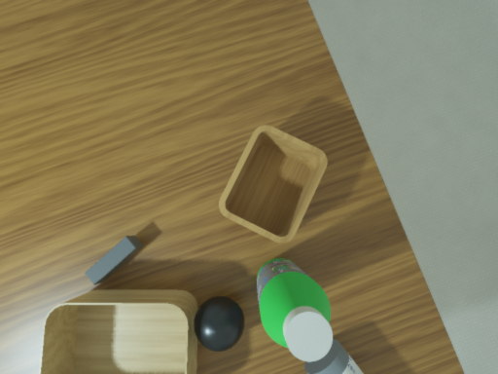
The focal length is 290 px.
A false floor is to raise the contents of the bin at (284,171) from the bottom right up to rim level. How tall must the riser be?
5.8 centimetres
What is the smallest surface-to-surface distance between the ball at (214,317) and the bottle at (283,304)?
2.4 centimetres
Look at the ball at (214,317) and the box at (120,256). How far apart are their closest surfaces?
10.0 centimetres
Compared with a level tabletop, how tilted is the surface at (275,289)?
67 degrees
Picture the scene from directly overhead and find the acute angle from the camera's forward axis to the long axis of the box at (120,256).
47 degrees
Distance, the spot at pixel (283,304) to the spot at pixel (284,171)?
19.0 centimetres
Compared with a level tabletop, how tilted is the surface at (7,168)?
0 degrees
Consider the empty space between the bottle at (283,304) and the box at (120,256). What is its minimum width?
14.6 centimetres
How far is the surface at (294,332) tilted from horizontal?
0 degrees
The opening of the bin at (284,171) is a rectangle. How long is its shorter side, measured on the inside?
7.5 centimetres
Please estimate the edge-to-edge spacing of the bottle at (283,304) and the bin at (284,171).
2.2 centimetres
